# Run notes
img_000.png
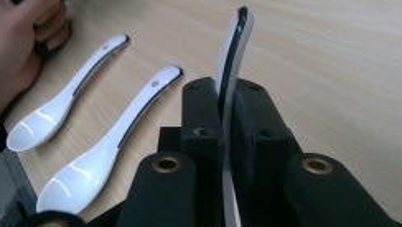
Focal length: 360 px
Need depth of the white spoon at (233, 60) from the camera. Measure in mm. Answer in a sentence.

Its depth is about 95 millimetres.

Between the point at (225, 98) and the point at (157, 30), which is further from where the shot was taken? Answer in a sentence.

My answer is the point at (157, 30).

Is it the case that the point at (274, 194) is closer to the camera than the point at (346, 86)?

yep

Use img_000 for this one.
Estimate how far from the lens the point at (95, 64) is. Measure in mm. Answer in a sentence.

The depth is 295 millimetres.

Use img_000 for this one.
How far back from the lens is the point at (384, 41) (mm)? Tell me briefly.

Roughly 186 millimetres.

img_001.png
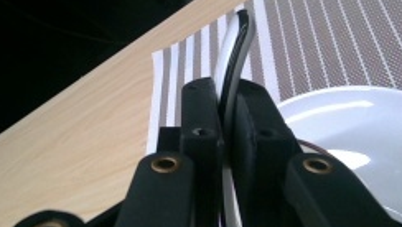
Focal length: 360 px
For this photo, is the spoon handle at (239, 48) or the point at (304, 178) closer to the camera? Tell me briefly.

The point at (304, 178), by the look of it.

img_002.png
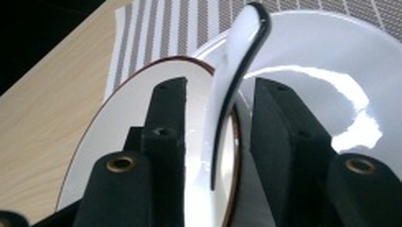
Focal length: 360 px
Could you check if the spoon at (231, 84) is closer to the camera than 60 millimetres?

nope

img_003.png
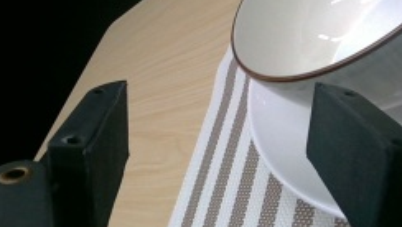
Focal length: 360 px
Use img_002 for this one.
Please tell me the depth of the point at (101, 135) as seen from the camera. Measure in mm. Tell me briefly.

189 millimetres or so.

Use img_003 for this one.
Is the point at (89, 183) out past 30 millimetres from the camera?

yep

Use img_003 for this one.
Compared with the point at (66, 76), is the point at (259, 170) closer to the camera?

yep

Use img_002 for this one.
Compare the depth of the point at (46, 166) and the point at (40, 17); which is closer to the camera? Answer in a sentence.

I'd say the point at (46, 166).

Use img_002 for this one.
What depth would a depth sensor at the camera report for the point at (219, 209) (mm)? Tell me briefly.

Around 137 millimetres.

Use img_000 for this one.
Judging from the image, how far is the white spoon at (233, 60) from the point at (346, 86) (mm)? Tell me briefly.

Around 114 millimetres, point to point.

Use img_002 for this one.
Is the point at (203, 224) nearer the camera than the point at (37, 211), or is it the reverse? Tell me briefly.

The point at (203, 224), it seems.

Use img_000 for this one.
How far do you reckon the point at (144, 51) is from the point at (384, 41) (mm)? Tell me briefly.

approx 173 millimetres

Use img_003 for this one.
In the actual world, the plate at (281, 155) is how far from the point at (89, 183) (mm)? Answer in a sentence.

I'd say 137 millimetres.

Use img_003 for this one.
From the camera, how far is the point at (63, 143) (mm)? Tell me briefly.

Looks like 70 millimetres.

